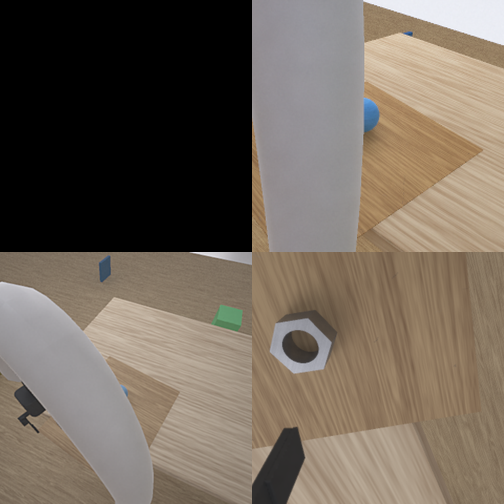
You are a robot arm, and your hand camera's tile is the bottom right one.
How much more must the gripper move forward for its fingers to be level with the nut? Projected onto the approach axis, the distance from the fingertips to the nut comes to 0.101 m.
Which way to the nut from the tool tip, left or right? Compared with the jaws, the nut is off to the left.
